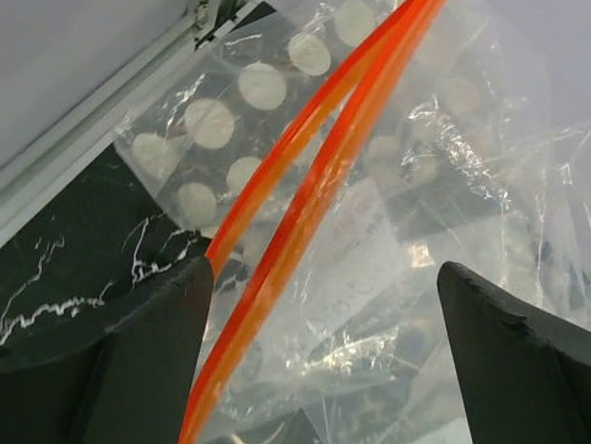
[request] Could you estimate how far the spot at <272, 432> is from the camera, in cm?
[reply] 26.7 centimeters.
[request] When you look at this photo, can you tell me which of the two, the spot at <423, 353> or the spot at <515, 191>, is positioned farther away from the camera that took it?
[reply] The spot at <515, 191>.
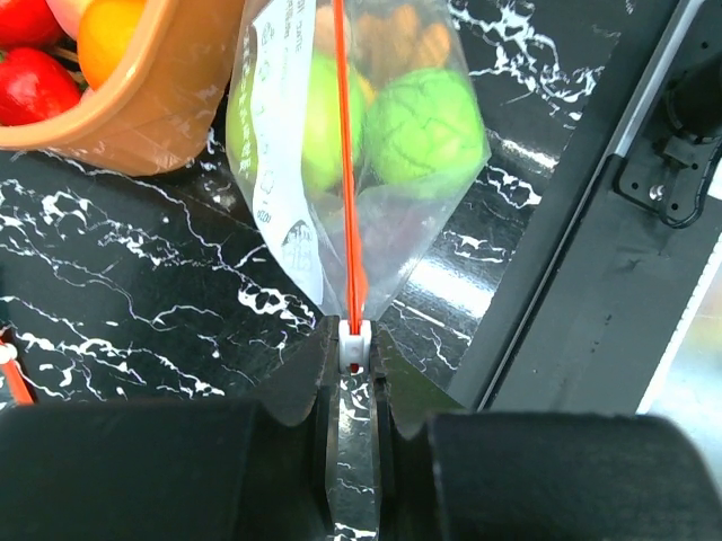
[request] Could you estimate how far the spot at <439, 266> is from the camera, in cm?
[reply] 39.0 centimeters.
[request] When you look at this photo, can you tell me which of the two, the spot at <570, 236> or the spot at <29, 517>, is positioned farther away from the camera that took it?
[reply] The spot at <570, 236>.
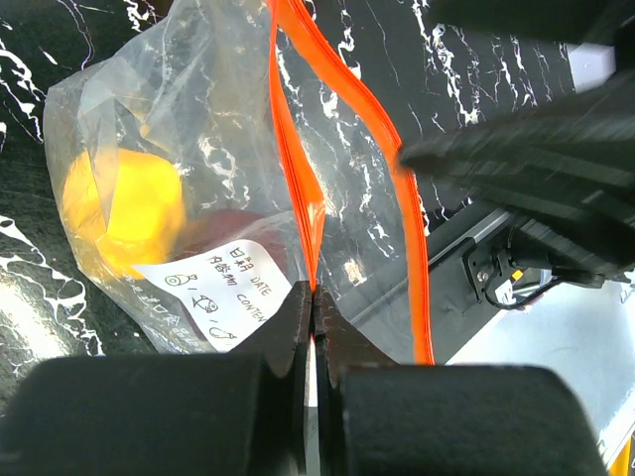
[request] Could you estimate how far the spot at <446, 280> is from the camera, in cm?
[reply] 48.2 centimeters.
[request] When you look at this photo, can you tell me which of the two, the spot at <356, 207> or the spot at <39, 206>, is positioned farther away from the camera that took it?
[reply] The spot at <356, 207>.
